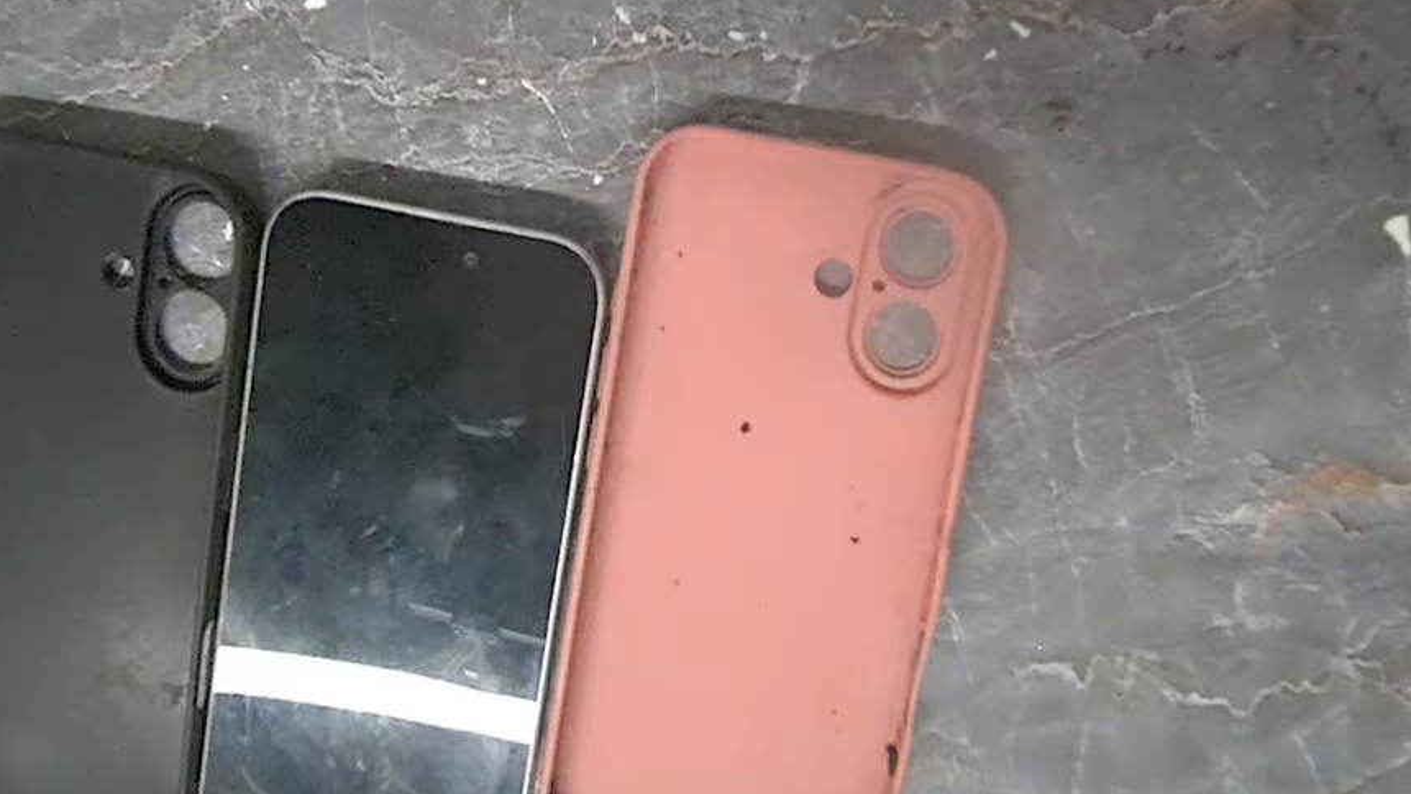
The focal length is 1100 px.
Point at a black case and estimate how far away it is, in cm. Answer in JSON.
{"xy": [58, 463], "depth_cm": 24.0}
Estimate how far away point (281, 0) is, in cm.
22.7
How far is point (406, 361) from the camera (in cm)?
23.3
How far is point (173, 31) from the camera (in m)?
0.229
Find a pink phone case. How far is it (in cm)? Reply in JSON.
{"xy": [780, 463], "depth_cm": 23.3}
